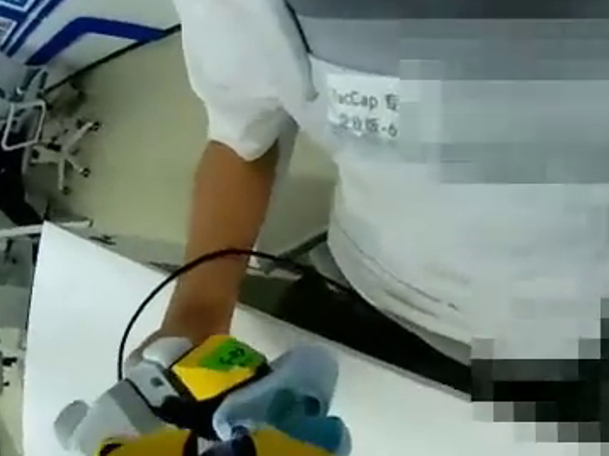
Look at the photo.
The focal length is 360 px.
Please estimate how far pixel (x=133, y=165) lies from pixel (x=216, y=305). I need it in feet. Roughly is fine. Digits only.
6

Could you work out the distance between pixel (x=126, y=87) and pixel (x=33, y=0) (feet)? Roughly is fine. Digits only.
3

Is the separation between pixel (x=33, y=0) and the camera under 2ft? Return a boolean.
false

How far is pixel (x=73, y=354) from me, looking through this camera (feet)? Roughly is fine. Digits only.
2

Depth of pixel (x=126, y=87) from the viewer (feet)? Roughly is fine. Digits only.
7

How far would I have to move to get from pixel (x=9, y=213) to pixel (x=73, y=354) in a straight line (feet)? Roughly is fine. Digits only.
6

